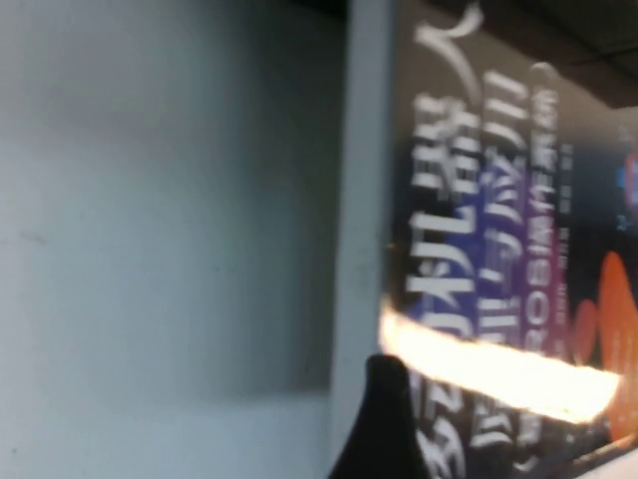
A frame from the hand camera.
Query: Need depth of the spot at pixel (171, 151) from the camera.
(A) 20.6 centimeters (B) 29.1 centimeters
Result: A
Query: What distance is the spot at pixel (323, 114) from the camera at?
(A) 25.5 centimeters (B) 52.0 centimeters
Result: A
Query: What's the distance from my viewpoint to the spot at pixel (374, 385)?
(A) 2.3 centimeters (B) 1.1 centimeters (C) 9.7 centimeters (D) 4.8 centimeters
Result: C
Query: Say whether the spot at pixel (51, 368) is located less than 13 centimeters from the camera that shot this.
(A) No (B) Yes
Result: A
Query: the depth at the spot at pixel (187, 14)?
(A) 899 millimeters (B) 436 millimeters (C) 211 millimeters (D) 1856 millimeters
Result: C
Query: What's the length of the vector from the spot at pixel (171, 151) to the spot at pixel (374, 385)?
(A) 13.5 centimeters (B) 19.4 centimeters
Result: A
